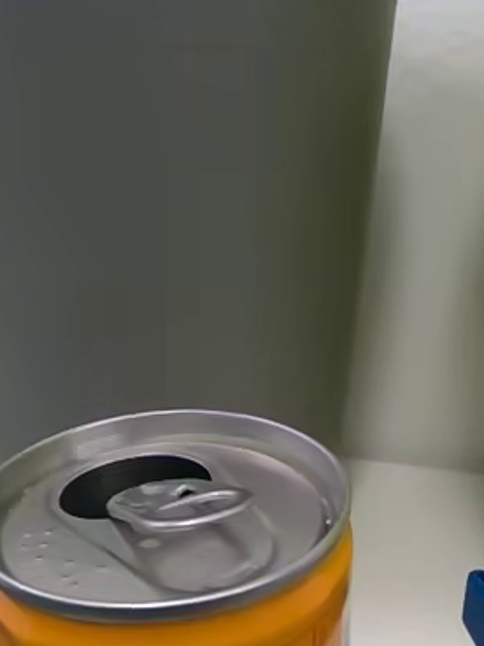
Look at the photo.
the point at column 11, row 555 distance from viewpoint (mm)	81
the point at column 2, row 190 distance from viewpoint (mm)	180
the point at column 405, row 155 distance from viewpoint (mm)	332
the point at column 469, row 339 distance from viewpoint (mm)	354
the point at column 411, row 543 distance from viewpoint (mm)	302
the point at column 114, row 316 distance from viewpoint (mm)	193
